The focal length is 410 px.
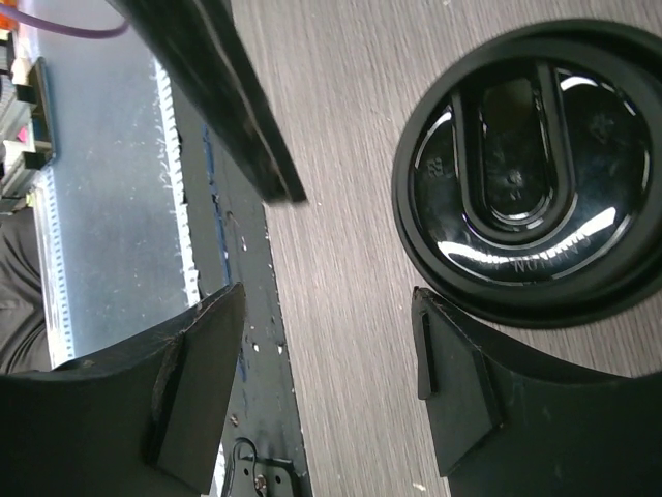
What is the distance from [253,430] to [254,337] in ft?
0.267

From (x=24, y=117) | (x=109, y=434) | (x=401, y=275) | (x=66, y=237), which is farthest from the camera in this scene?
(x=24, y=117)

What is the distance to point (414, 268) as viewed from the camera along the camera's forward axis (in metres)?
0.245

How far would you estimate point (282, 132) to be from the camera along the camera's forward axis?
310mm

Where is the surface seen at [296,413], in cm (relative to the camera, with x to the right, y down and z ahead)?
(-2.8, 12.8, 31.3)

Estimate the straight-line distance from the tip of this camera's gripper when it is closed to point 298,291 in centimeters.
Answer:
15.9

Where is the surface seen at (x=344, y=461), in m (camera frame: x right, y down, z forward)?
(0.009, 0.151, 0.285)

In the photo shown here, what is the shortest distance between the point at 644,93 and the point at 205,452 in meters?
0.138

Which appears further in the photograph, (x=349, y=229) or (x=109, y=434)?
(x=349, y=229)

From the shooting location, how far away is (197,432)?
10.0 centimetres

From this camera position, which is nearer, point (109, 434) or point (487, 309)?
point (109, 434)

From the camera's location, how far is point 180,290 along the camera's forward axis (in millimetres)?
407

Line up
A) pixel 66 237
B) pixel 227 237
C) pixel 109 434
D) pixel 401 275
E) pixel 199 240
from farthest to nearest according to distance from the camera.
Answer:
pixel 66 237, pixel 199 240, pixel 227 237, pixel 401 275, pixel 109 434

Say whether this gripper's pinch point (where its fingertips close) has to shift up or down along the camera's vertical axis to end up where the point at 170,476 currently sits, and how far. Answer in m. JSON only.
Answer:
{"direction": "down", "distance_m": 0.030}

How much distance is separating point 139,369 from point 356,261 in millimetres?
206

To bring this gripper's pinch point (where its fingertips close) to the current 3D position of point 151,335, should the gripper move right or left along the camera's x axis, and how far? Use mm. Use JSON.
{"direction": "left", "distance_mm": 40}

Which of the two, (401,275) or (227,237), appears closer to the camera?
(401,275)

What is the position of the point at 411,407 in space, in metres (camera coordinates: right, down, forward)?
(0.049, 0.099, 0.250)

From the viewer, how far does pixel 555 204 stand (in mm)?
102

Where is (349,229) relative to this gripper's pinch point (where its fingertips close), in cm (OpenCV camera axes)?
(1.4, -3.1, 12.5)

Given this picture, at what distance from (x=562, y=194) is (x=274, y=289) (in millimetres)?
250

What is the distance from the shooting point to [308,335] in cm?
30.1

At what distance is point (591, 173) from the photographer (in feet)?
0.324

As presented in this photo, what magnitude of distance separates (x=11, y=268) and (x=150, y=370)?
923 millimetres

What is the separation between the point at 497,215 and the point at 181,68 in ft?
0.310

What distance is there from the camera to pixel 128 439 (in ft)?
0.219

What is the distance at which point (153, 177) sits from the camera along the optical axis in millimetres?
432
